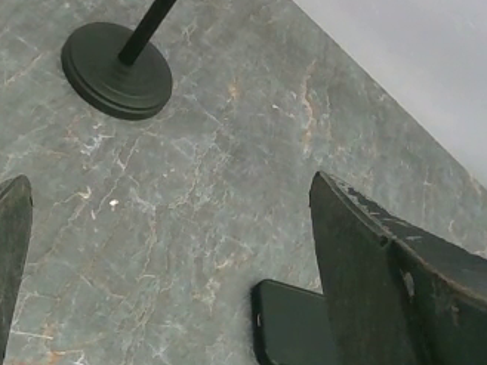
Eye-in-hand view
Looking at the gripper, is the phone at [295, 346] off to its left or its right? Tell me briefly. Relative to my fingers, the phone at [295, 346] is on my right.
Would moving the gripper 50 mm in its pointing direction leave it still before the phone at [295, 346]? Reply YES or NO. YES
